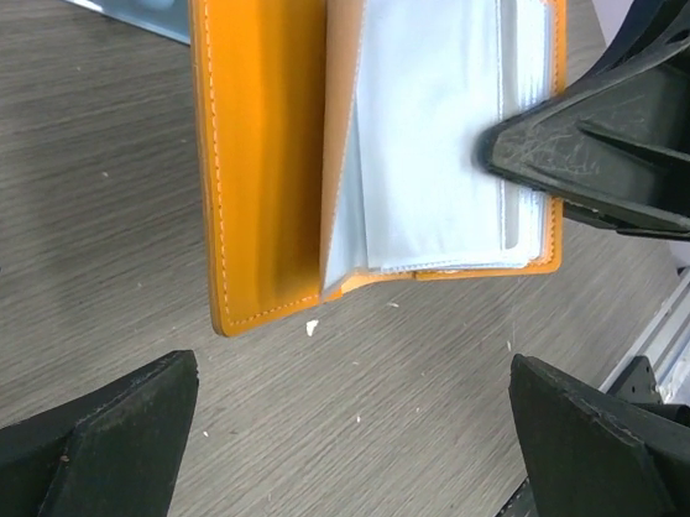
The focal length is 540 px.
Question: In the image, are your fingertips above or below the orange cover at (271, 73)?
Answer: In the image, the fingertips are below the orange cover at (271, 73).

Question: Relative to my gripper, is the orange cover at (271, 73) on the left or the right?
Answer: Left.

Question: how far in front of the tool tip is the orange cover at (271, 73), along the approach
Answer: The orange cover at (271, 73): 4 cm.

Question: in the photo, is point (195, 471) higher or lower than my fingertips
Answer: Point (195, 471) is lower in the photo.

